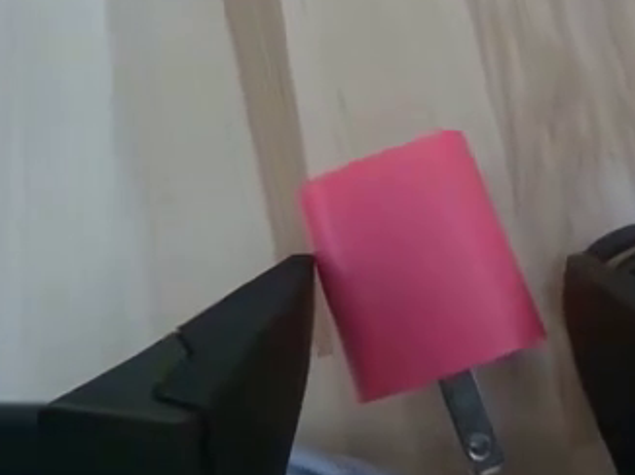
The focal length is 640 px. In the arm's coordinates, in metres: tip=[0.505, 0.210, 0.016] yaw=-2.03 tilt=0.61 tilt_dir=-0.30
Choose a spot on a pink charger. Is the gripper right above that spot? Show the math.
Pink charger: pixel (425, 291)
Where the gripper would land: (443, 278)
Offset right in the image: about -0.003 m
Offset up in the image: about -0.003 m
Image right, in the arm's axes = (cos(yaw), sin(yaw)) = (cos(-2.03), sin(-2.03)) = (-0.443, -0.896)
Image up, in the arm's axes = (-sin(yaw), cos(yaw)) = (0.896, -0.443)
Move = offset right * image right + offset up * image up = -0.003 * (-0.443, -0.896) + (-0.003) * (0.896, -0.443) = (-0.001, 0.004) m
Target = tip + move = (0.505, 0.210) + (-0.001, 0.004) = (0.504, 0.214) m
Length of the move = sqrt((-0.001)^2 + 0.004^2) = 0.004 m
Lined up (within 0.02 m)? 0.004 < 0.02, so yes
